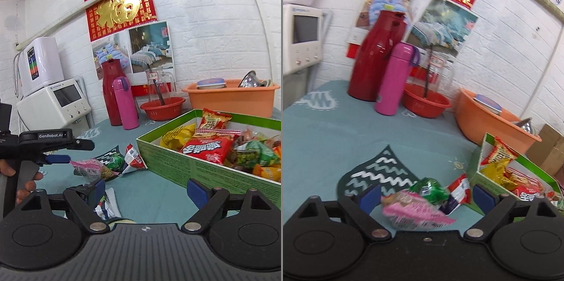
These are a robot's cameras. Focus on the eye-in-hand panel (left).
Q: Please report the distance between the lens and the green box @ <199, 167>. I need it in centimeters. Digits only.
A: 20.4
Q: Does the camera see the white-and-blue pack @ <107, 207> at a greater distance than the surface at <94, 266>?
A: Yes.
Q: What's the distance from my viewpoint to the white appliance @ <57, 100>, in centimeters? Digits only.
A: 67.3
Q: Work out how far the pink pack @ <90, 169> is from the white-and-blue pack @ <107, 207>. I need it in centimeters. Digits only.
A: 8.9
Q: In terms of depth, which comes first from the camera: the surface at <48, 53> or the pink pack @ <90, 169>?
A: pink pack @ <90, 169>
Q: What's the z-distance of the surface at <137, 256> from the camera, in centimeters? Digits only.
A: 4.1
